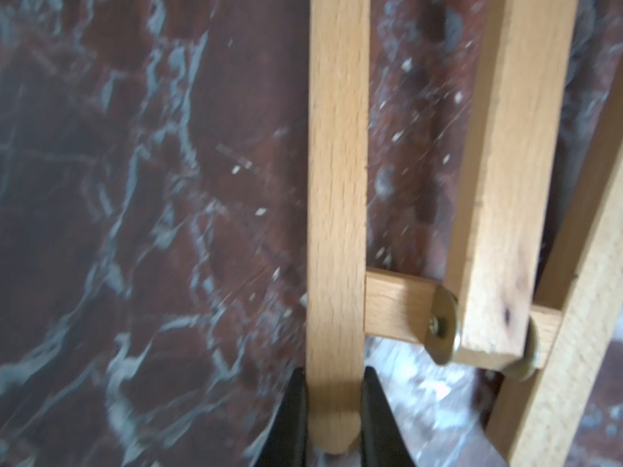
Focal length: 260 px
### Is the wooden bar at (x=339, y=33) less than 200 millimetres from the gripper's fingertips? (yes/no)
Yes

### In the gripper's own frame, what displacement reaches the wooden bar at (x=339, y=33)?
Right by 2 millimetres; up by 103 millimetres; forward by 39 millimetres

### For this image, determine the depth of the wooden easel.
70 millimetres

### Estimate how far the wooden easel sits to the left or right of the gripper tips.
Right by 39 millimetres

